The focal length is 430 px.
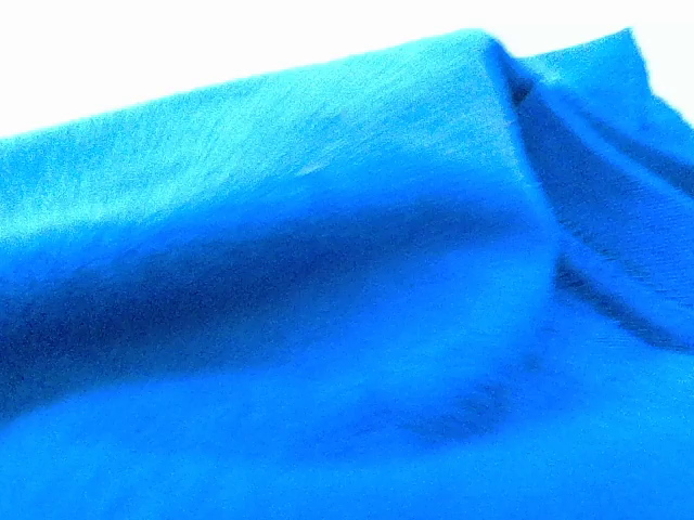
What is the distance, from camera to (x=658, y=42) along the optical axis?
0.473 ft

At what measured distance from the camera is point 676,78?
0.141m

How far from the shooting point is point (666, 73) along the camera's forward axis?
142 millimetres

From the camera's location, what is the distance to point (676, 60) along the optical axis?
0.463ft

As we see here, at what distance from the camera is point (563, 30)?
162 millimetres

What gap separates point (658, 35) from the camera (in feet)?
0.474

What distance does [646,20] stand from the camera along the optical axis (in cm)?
14.7

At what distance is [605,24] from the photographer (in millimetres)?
154
